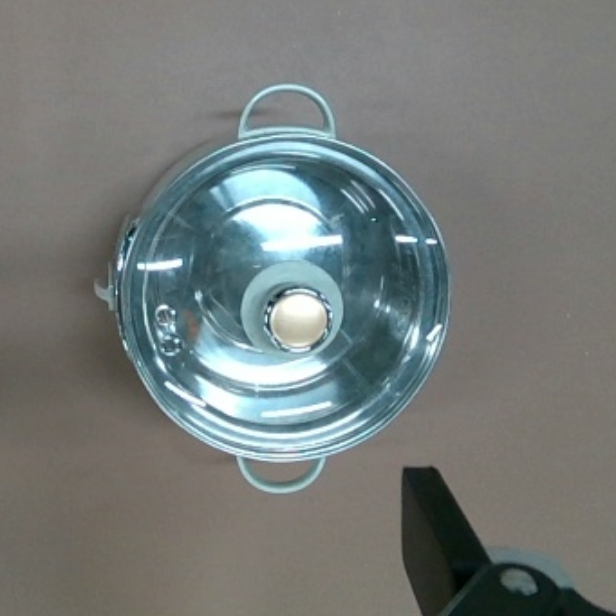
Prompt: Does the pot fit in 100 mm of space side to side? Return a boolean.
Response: False

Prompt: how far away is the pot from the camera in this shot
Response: 464 mm.

